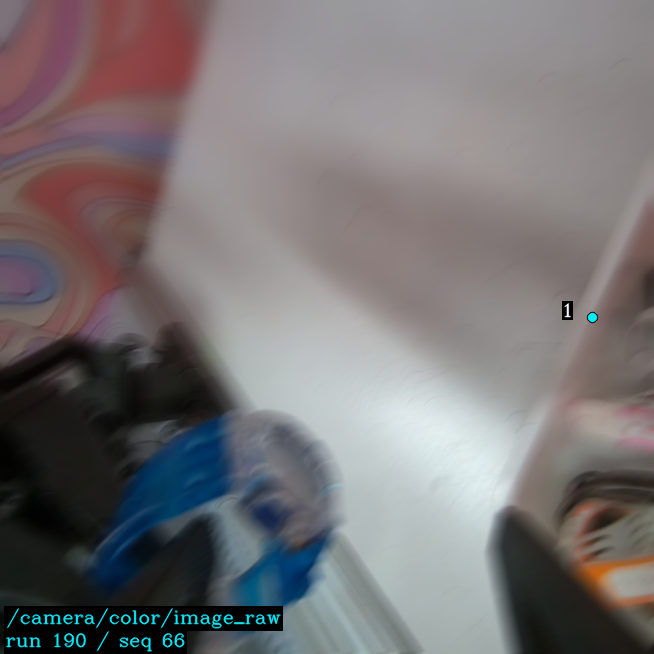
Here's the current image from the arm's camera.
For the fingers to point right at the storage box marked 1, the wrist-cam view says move up.
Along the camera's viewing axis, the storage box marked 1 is 164 mm out.
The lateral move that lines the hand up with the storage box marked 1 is 102 mm right.
